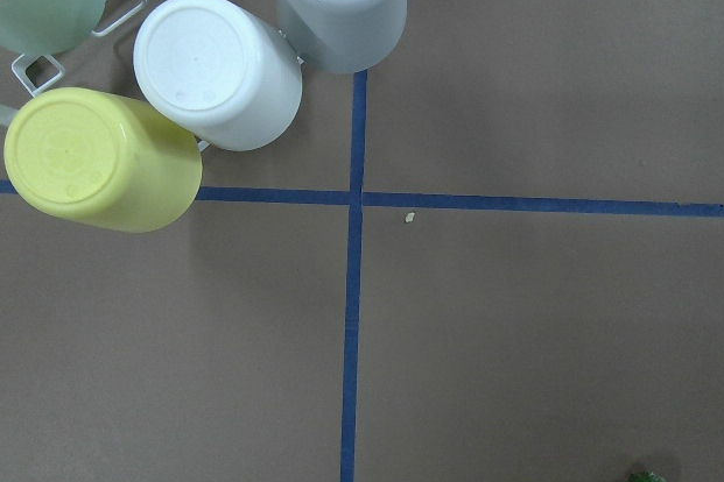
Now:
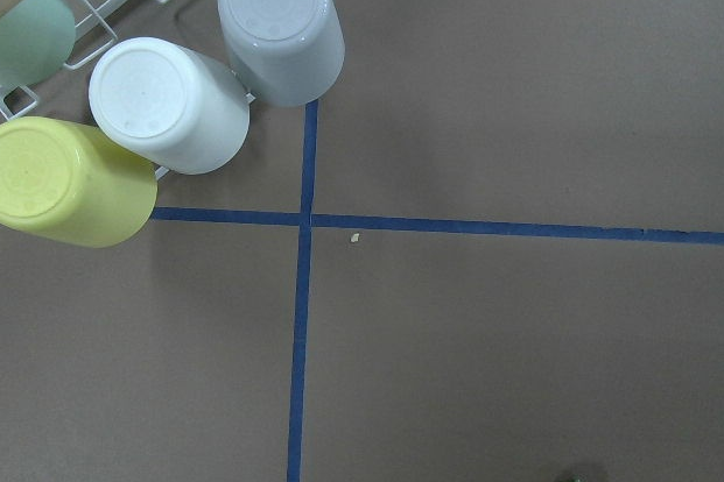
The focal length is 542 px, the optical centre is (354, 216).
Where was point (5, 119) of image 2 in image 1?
[29, 93]
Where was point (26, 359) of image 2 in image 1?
[61, 350]
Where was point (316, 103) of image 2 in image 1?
[367, 70]
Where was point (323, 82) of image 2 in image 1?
[386, 44]
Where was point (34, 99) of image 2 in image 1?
[59, 70]
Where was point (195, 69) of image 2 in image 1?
[254, 29]
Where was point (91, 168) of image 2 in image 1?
[138, 146]
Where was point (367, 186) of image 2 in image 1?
[423, 161]
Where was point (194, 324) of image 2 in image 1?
[238, 311]
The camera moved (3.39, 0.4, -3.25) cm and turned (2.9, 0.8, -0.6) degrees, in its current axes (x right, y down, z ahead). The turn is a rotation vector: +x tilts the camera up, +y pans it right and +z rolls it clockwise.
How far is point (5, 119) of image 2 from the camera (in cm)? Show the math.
Match in image 1: (29, 93)
Lens distortion: small
Corrected for the turn = (29, 93) rotated by (-2.9, -0.8, 0.6) degrees = (23, 117)
Disparity in x = 23 - 5 = 18 px
Pixels from centre = 23 - 354 = -331 px
Depth = (focal length * move right - pixels from centre * move ahead) / disparity = (542 * 3.39 - (-331) * (-3.25)) / 18 = (1837.38 - 1075.75) / 18 = 761.63 / 18 = 42.3 cm
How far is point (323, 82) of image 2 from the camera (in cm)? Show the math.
Match in image 1: (386, 44)
Lens distortion: small
Corrected for the turn = (386, 44) rotated by (-2.9, -0.8, 0.6) degrees = (380, 74)
Disparity in x = 380 - 323 = 57 px
Pixels from centre = 380 - 354 = 26 px
Depth = (focal length * move right - pixels from centre * move ahead) / disparity = (542 * 3.39 - 26 * (-3.25)) / 57 = (1837.38 - (-84.5)) / 57 = 1921.88 / 57 = 33.7 cm
